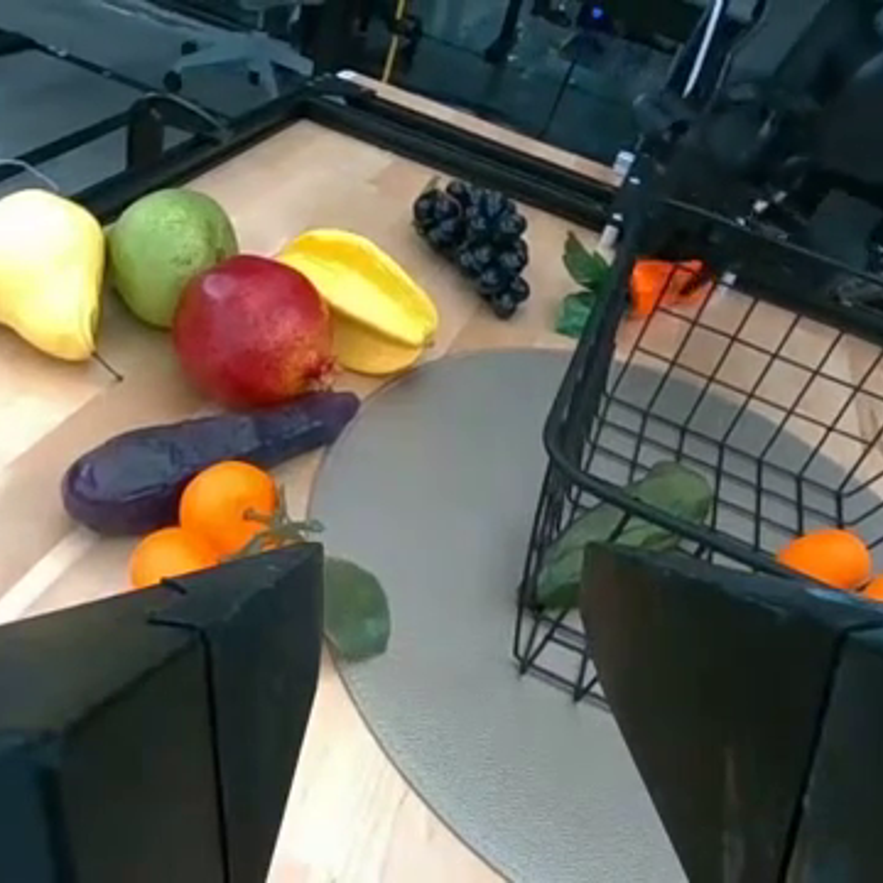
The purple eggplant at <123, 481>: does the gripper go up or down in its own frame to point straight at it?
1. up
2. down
2. down

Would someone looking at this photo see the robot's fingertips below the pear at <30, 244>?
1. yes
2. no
1. yes

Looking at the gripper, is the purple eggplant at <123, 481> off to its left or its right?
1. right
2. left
2. left

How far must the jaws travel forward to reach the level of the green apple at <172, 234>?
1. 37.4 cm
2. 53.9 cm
1. 37.4 cm

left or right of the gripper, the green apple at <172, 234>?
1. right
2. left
2. left

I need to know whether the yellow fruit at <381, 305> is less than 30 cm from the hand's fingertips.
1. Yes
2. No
2. No

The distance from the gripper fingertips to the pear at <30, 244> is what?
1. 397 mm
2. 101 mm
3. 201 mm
1. 397 mm

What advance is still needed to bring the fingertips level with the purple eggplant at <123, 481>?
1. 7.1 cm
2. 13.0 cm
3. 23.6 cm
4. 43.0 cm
3. 23.6 cm

